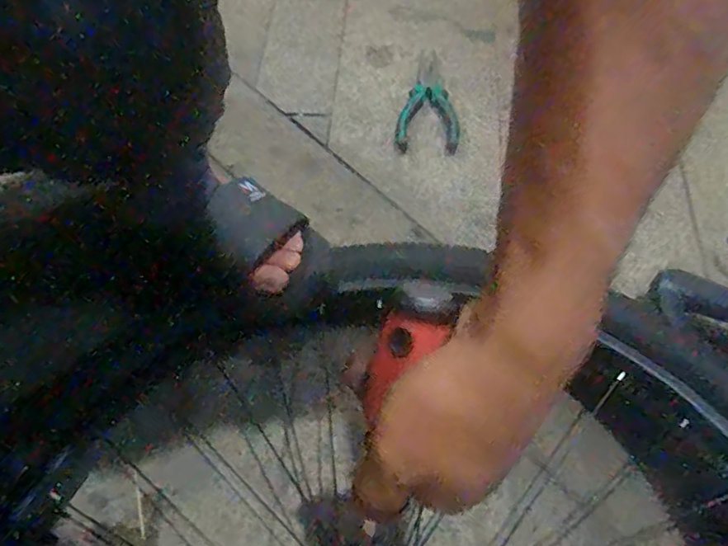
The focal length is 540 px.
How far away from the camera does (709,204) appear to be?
1.937ft

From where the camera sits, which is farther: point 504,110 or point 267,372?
point 504,110

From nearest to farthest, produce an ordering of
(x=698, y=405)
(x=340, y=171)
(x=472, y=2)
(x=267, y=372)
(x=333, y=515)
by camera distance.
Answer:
(x=698, y=405) → (x=333, y=515) → (x=267, y=372) → (x=340, y=171) → (x=472, y=2)

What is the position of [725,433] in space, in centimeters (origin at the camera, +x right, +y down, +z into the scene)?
(26.0, 11.6, 39.1)

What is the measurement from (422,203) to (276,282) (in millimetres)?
195

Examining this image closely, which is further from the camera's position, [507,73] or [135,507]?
[507,73]

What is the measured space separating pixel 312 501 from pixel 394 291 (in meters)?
0.196

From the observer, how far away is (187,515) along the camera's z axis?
45.8 cm

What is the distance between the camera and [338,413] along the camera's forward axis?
0.487 metres

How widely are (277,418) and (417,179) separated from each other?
295 millimetres

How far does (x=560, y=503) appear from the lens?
0.457m

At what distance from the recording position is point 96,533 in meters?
0.448

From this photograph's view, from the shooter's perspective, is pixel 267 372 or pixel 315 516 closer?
pixel 315 516

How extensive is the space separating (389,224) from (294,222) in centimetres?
11.4

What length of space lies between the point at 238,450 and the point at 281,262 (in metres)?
0.171

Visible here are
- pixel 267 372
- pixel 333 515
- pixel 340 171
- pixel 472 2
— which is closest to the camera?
pixel 333 515

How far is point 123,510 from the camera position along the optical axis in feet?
1.503

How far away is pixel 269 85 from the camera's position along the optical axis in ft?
2.204

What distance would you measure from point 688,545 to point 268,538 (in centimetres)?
33.7

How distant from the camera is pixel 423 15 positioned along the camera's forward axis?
0.711 metres

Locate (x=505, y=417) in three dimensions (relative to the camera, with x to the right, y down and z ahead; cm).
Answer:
(5.0, 5.1, 19.2)

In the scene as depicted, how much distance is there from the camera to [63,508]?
0.450 meters

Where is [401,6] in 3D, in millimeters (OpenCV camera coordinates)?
(50, -356, 723)
